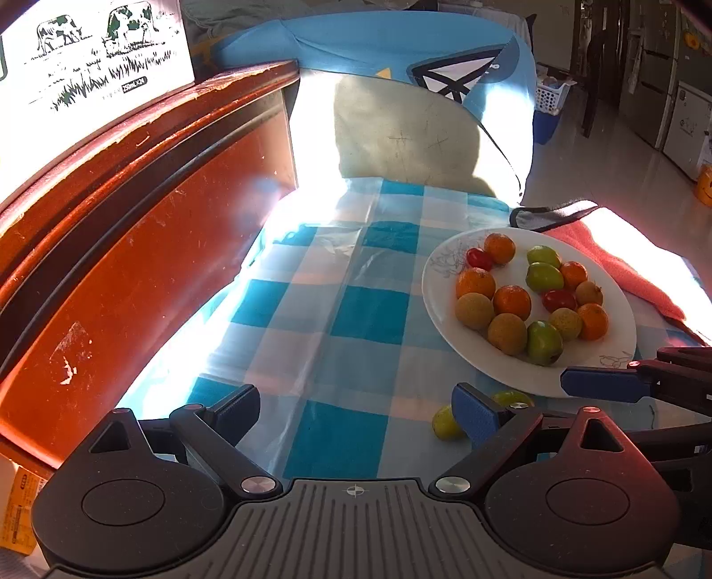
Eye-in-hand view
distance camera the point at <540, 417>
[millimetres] 86 millimetres
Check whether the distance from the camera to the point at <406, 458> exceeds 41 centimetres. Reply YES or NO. NO
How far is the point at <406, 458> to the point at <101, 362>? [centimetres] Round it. 21 centimetres
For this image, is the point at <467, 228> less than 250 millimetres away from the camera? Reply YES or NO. NO
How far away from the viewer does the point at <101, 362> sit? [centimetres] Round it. 17 centimetres
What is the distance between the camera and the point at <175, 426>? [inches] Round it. 3 inches
